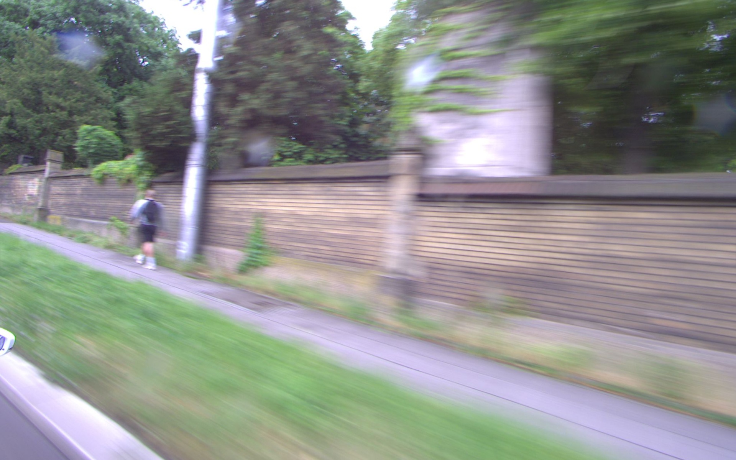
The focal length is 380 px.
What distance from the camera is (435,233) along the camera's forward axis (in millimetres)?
5950

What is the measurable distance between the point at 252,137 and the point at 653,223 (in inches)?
305

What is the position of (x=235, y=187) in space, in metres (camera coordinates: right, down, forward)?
(-3.14, -1.19, 8.88)

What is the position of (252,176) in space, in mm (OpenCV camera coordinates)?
(-2611, -1368, 8459)

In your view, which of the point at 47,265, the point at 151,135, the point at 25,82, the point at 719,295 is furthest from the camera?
the point at 25,82

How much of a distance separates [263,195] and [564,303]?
620cm

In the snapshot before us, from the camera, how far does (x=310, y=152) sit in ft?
73.1

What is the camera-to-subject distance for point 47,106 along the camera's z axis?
69.5 feet

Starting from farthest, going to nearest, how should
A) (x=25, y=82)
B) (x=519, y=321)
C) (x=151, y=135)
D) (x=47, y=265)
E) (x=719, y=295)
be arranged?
(x=25, y=82), (x=151, y=135), (x=47, y=265), (x=519, y=321), (x=719, y=295)

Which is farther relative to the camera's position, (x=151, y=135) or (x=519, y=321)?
(x=151, y=135)

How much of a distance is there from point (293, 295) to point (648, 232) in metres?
5.48

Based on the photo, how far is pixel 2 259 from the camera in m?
6.20

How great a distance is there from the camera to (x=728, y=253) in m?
4.01

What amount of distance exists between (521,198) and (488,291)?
4.35 feet

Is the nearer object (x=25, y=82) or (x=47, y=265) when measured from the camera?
(x=47, y=265)

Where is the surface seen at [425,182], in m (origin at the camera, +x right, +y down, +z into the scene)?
(0.92, -0.92, 6.23)

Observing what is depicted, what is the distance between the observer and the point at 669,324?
4.26m

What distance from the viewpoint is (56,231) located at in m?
14.1

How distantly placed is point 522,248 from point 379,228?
7.77ft

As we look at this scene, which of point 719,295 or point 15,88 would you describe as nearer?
point 719,295

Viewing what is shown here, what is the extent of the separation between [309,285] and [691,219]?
5748 millimetres

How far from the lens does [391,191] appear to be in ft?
21.0

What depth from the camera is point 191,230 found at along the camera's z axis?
9.12 metres
